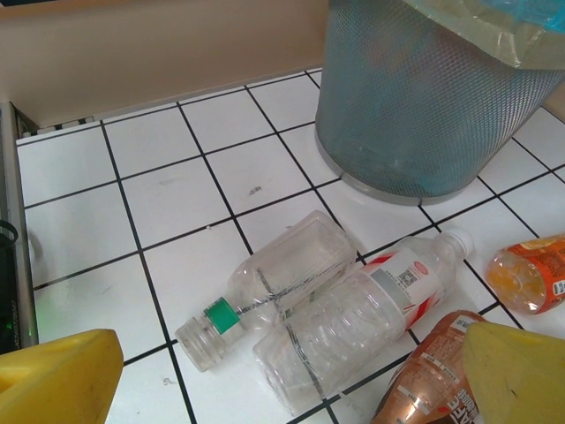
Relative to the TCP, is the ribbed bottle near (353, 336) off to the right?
Yes.
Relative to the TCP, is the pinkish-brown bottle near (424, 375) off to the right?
Yes.
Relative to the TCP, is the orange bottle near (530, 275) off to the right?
Yes.
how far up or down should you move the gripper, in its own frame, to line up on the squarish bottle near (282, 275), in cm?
The TCP, moving up or down in the tool frame to center on the squarish bottle near (282, 275), needs to go 10 centimetres down.
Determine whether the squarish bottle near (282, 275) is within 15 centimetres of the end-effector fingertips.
No.
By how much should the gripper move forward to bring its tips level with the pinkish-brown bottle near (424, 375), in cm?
Around 11 centimetres to go.
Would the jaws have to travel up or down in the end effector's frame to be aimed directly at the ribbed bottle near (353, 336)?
In the gripper's own frame, the vertical direction toward the ribbed bottle near (353, 336) is down.
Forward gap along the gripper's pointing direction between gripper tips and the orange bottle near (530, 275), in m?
Approximately 0.18 metres.
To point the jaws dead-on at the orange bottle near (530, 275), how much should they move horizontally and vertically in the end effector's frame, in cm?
Aligning the claw with the orange bottle near (530, 275) in the gripper frame takes 21 centimetres to the right and 11 centimetres down.
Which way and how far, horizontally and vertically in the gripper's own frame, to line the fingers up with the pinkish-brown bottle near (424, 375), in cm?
It's 10 centimetres to the right and 14 centimetres down in the gripper's frame.
